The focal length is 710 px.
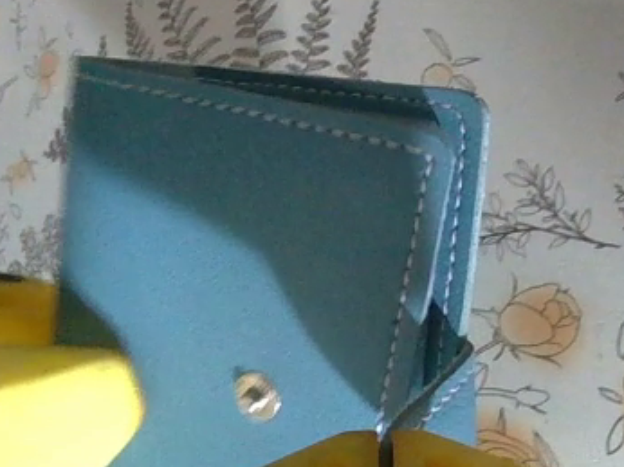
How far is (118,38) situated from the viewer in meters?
0.260

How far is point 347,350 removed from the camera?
0.113 metres

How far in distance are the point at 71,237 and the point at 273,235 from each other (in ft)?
0.143

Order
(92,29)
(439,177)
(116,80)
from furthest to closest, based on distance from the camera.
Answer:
(92,29) > (116,80) > (439,177)

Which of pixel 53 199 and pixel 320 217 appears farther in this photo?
pixel 53 199

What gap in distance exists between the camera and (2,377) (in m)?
0.120

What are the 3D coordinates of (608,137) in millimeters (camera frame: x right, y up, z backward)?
(64, 21, -147)

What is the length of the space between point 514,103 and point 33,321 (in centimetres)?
11.5

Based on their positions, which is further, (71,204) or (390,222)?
(71,204)

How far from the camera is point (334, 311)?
0.370ft

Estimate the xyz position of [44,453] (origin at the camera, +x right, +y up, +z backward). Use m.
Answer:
(-0.044, -0.036, -0.122)

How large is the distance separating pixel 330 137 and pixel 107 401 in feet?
0.210

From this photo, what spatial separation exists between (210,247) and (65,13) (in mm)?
201

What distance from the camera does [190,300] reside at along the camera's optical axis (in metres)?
0.126

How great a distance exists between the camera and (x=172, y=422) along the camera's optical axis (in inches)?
5.25

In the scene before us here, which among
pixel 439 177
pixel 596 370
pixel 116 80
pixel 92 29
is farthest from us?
pixel 92 29

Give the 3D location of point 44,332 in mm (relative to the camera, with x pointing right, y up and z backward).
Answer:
(-53, -20, -147)

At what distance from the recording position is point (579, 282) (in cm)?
14.9

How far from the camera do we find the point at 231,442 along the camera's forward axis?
0.419ft

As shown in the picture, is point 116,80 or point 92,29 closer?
point 116,80

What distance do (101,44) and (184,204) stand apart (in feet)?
0.553

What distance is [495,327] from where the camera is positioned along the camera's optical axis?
162 mm

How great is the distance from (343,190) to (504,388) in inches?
3.02
